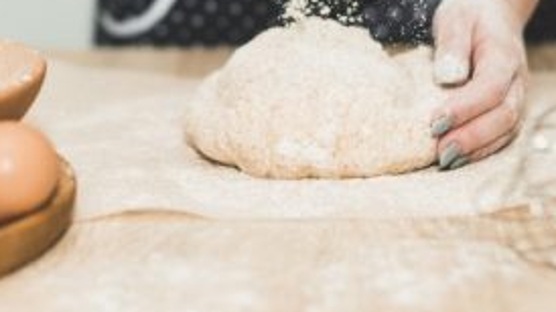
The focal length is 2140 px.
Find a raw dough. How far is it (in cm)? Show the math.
Position in the image: (317, 106)
Edges: (189, 108), (441, 100)
Apparent span = √((441 - 189)² + (108 - 100)²) = 252 px
Actual span ≈ 13.2 cm
Depth = focal length · actual span / apparent span = 2140 · 13.2 / 252 = 112.1 cm
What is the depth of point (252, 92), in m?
1.128
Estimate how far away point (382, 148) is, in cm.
109.7
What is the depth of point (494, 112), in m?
1.131
